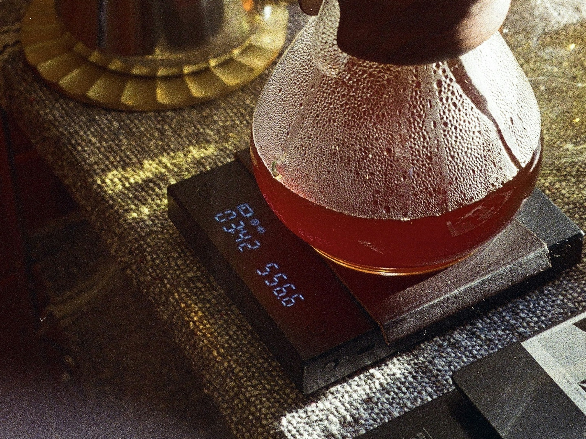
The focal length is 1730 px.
Estimate depth: the surface at (283, 342).
Answer: 78.7 cm, roughly.
Where along the depth axis is the digital coffee scale at (342, 299), counting from the camera?
Answer: Maybe 79.8 cm.
How far away from the viewer does the brass coaster plate sit?
Answer: Looks like 96.3 cm.
What's the distance between the surface at (553, 24) and the chemex glass carafe at (397, 74)?
Answer: Best guess: 16.1 cm.
Which one is closer up, the surface at (150, 57) or the chemex glass carafe at (397, 74)?
Answer: It's the chemex glass carafe at (397, 74).
Work out whether the surface at (32, 189) or the surface at (553, 24) is the more distant one.
Answer: The surface at (32, 189), I'd say.
